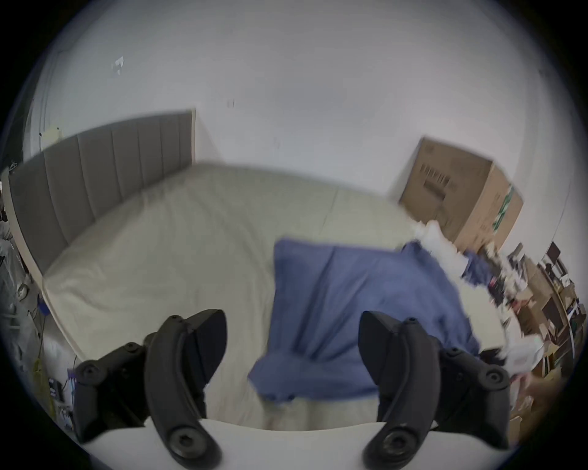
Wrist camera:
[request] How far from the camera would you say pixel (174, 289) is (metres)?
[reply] About 0.285 m from the camera.
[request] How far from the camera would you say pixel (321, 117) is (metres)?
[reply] About 0.867 m from the camera.
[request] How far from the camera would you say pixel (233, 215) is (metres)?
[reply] About 0.530 m from the camera.
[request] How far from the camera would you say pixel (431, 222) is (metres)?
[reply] About 0.693 m from the camera.
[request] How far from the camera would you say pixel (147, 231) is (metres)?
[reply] About 0.391 m from the camera.
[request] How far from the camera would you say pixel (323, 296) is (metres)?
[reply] About 0.336 m from the camera.
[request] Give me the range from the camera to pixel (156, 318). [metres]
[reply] Roughly 0.228 m.
